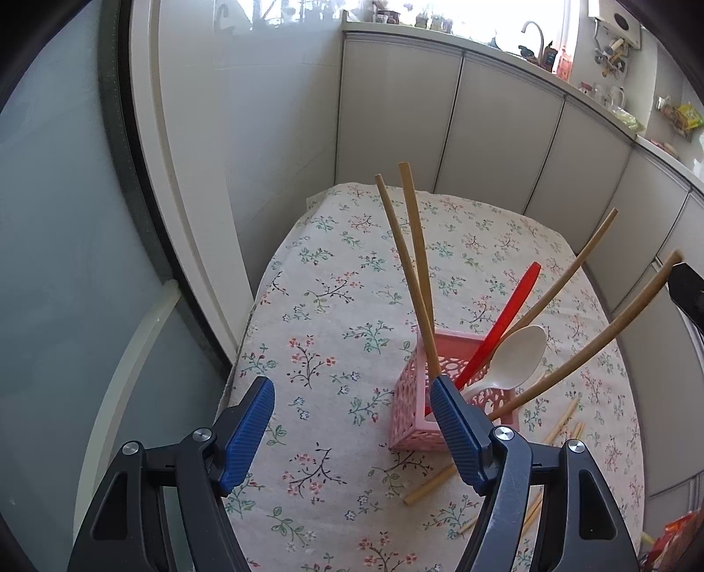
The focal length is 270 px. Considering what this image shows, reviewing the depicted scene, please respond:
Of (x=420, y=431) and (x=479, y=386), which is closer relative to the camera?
(x=420, y=431)

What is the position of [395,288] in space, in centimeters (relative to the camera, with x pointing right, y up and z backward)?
(5.6, 2.7, -36.3)

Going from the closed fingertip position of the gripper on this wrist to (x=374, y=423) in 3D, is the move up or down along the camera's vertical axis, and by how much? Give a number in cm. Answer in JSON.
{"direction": "down", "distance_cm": 7.5}

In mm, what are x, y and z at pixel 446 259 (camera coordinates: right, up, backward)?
(149, 79, -415)

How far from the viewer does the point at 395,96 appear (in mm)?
718

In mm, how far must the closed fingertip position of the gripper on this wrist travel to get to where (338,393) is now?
140

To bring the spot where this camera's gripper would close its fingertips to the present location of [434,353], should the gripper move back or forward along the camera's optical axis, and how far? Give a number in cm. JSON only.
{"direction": "forward", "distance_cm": 5.0}

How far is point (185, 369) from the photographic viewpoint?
0.198 m

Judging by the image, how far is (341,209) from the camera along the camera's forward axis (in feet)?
1.524

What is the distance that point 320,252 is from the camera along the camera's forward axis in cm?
38.1

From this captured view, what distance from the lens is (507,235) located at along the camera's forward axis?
0.484 metres

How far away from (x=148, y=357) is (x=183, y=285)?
5.9cm

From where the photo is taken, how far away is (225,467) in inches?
2.47

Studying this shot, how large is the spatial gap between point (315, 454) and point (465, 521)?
0.530ft

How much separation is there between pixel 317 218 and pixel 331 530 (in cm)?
42.4

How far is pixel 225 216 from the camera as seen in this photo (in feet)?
0.672

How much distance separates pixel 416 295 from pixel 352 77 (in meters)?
0.956

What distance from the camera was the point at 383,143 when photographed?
0.871m

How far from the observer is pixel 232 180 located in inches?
14.87

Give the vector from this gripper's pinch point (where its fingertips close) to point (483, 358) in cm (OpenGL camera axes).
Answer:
(10.1, -0.4, -6.0)

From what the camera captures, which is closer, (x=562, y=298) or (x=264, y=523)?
(x=264, y=523)

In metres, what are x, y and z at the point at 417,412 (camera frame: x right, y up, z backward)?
(0.039, -0.064, -0.155)

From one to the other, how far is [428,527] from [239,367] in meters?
0.243

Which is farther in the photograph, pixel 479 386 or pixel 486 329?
pixel 486 329

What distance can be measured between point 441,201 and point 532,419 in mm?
459

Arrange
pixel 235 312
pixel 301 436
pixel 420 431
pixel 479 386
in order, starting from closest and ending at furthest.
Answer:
pixel 420 431 → pixel 479 386 → pixel 301 436 → pixel 235 312

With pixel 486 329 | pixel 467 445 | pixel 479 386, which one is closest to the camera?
pixel 467 445
